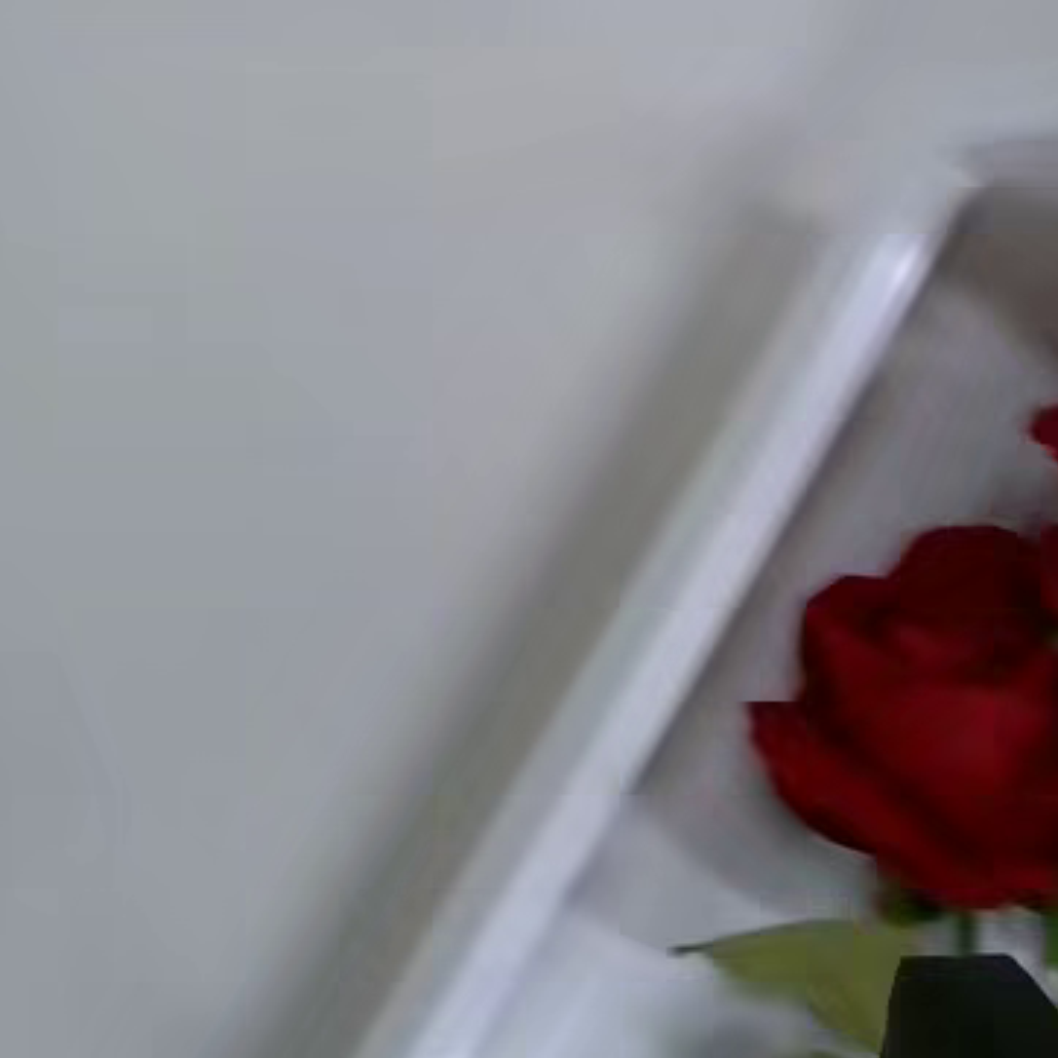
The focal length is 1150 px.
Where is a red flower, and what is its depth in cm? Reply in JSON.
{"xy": [939, 723], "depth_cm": 22.9}
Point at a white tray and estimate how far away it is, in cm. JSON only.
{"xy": [913, 366], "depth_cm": 27.9}
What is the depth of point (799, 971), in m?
0.275
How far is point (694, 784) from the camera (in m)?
0.284
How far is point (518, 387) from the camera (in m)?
0.283
